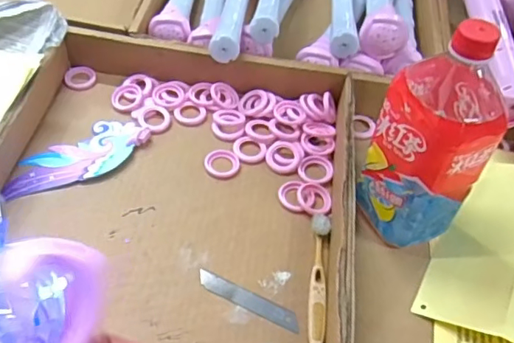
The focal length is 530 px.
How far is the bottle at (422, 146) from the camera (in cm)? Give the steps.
Edge pixels: (496, 26), (375, 230)
Physical size ≈ 20.4 cm
Size in the image = √((496 − 375)² + (230 − 26)²) = 237 px
Depth = focal length × physical size ÷ size in the image = 530 × 20.4 ÷ 237 = 45.6 cm
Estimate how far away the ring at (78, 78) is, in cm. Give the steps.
Edge pixels: (63, 79), (96, 78)
Physical size ≈ 4.1 cm
Size in the image = √((96 − 63)² + (79 − 78)²) = 33 px
Depth = focal length × physical size ÷ size in the image = 530 × 4.1 ÷ 33 = 65.8 cm
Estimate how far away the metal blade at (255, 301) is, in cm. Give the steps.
Edge pixels: (199, 277), (298, 325)
Physical size ≈ 9.9 cm
Size in the image = √((298 − 199)² + (325 − 277)²) = 110 px
Depth = focal length × physical size ÷ size in the image = 530 × 9.9 ÷ 110 = 47.7 cm
